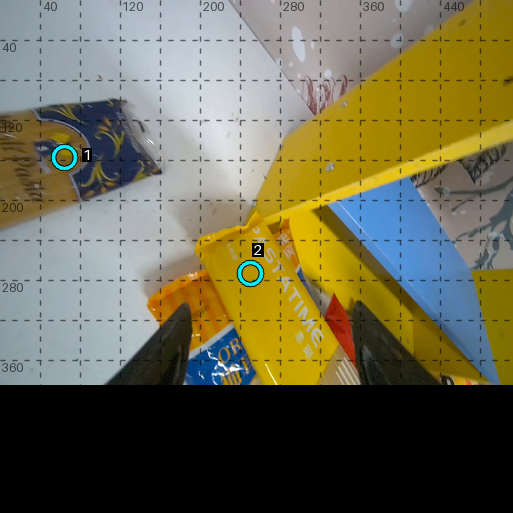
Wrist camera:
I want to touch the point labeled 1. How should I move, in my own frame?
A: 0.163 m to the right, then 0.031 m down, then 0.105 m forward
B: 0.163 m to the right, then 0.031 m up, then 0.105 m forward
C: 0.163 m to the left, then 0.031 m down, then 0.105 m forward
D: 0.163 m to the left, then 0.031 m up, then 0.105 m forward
D: 0.163 m to the left, then 0.031 m up, then 0.105 m forward
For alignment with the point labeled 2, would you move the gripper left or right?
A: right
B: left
B: left
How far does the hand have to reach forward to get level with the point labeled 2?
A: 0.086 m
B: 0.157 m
A: 0.086 m
